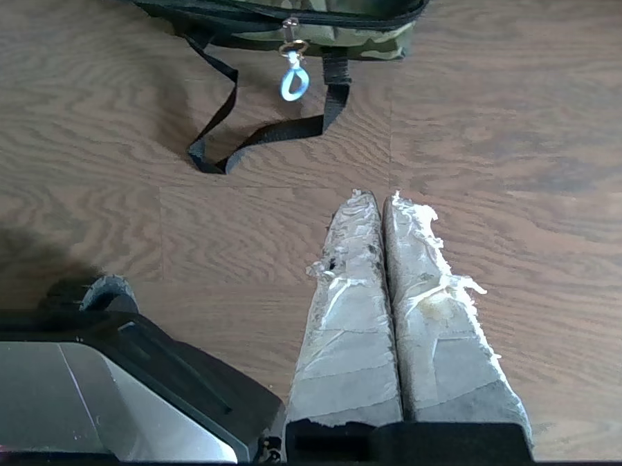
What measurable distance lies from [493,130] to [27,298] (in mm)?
674

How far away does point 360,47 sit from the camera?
1.502ft

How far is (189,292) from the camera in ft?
2.038

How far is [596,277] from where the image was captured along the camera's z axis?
0.556 metres

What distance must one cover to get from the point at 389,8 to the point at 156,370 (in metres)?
0.380

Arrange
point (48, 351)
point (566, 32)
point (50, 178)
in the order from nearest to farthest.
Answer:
point (48, 351), point (566, 32), point (50, 178)

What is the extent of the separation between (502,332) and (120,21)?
0.644 meters

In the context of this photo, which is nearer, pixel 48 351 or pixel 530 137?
pixel 48 351

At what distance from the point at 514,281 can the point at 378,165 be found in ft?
0.773

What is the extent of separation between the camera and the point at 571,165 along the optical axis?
1.779 feet

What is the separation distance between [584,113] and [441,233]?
0.232 metres

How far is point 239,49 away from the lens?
1.877 ft

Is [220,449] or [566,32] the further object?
[566,32]

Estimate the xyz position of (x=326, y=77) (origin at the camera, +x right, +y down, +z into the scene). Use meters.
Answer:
(0.016, -0.157, 0.451)

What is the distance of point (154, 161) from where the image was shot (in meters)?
0.602

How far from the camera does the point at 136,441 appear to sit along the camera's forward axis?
37.9 centimetres

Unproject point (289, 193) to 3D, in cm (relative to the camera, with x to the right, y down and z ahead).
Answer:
(-2.7, -5.2, 58.7)

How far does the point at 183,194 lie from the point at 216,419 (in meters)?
0.312

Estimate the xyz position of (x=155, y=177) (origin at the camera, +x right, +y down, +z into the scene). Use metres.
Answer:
(-0.206, -0.074, 0.605)

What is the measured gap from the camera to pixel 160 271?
62.2 cm

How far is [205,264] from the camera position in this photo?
24.13 inches

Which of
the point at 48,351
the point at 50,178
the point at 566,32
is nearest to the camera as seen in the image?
the point at 48,351
